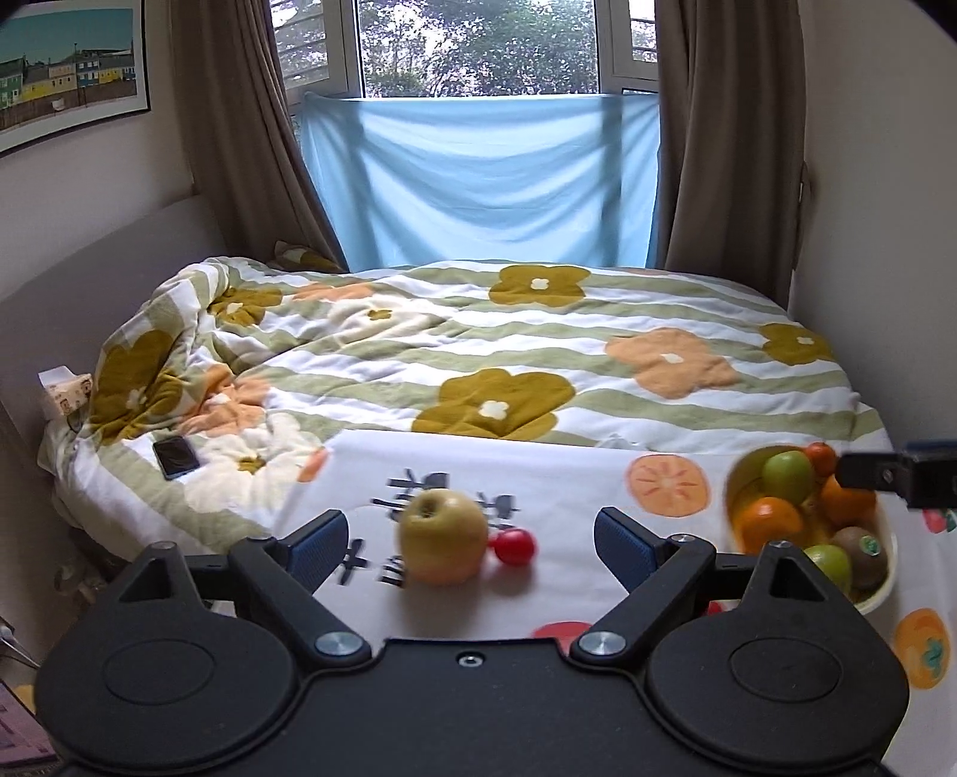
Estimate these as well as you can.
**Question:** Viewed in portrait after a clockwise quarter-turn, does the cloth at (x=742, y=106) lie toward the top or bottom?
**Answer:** bottom

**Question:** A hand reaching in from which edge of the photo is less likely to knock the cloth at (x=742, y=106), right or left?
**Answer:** left

